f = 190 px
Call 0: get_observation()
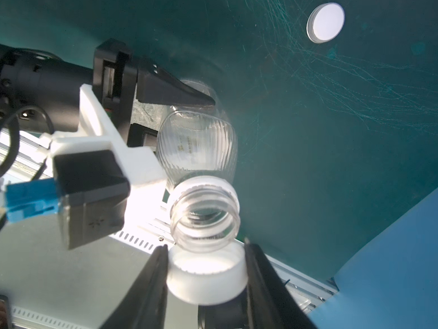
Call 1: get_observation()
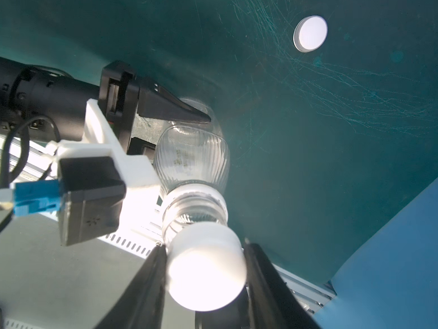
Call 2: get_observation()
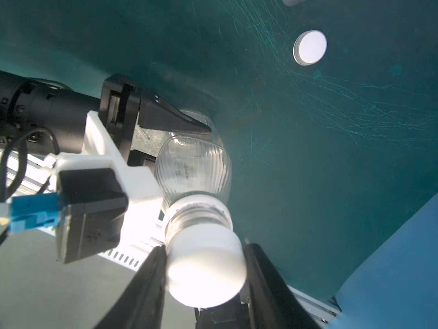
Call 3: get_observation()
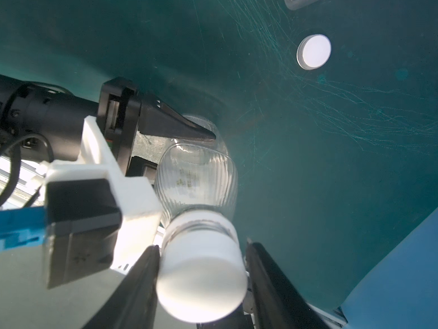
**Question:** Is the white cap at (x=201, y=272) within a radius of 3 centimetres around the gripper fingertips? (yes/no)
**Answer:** Yes

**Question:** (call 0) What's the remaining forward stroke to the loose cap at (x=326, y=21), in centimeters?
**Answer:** About 21.8 centimetres

